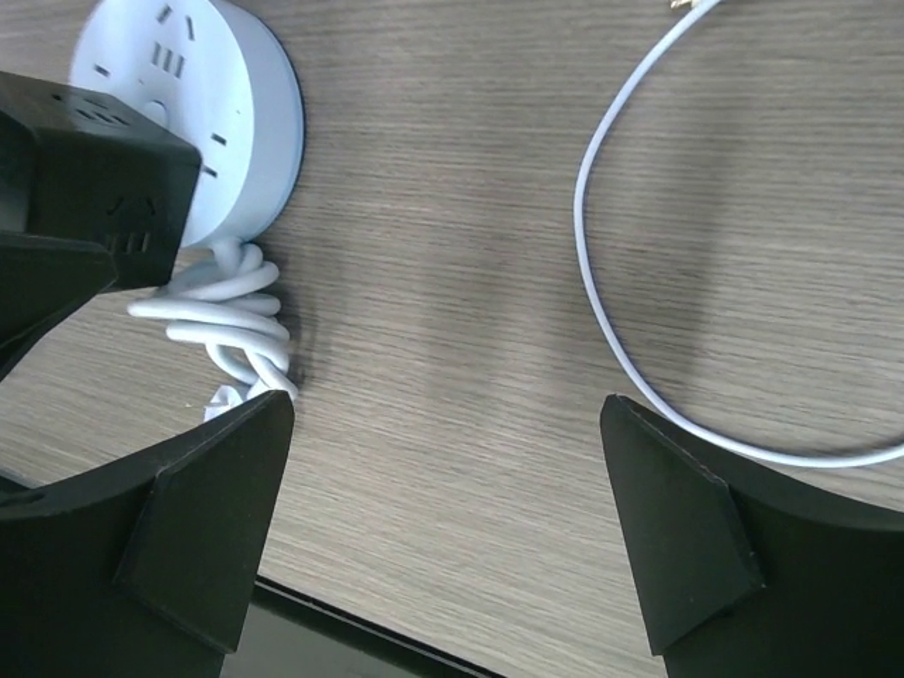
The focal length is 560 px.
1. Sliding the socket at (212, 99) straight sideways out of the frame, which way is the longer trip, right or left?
Right
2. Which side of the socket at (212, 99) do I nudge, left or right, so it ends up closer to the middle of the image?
Left
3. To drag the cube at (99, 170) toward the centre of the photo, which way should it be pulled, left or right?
Right
